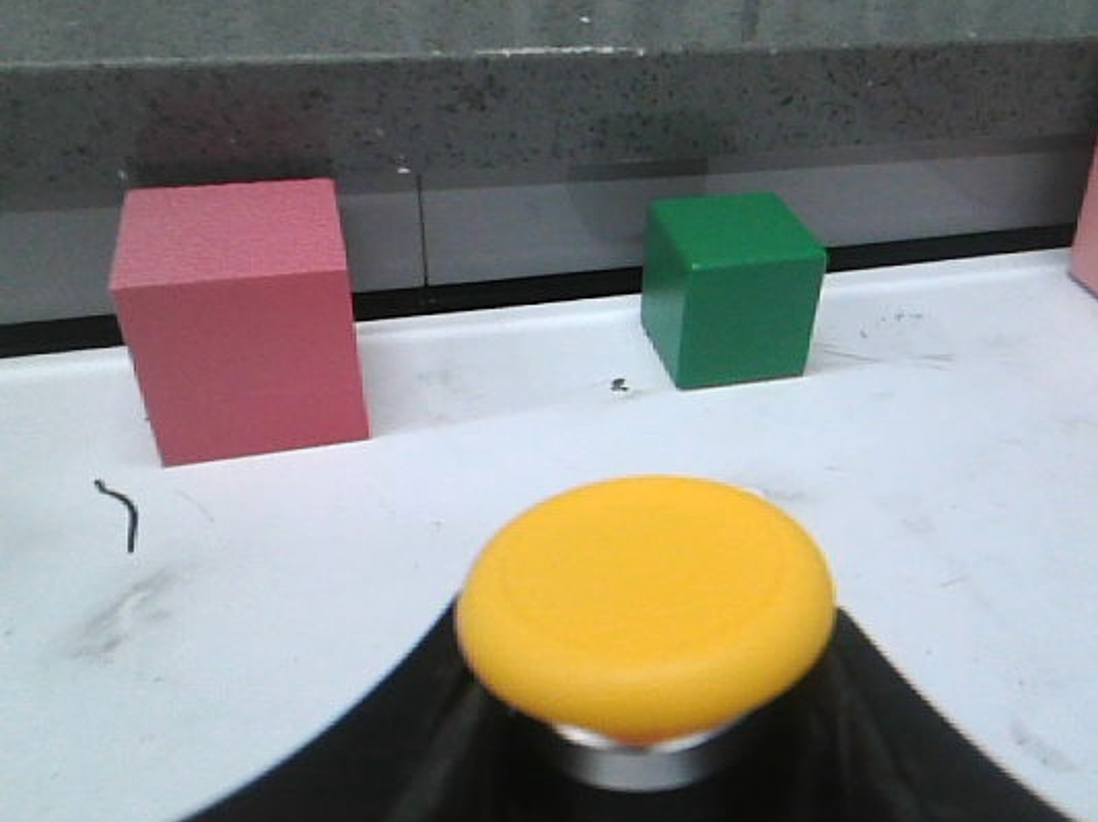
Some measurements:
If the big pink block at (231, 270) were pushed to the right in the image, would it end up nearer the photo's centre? yes
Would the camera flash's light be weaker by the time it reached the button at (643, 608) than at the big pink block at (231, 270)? no
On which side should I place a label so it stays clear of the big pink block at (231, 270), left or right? right
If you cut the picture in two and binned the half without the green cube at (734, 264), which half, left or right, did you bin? left
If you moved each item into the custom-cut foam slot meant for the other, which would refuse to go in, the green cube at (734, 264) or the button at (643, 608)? the green cube
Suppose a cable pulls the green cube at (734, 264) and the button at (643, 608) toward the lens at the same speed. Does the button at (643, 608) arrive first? yes
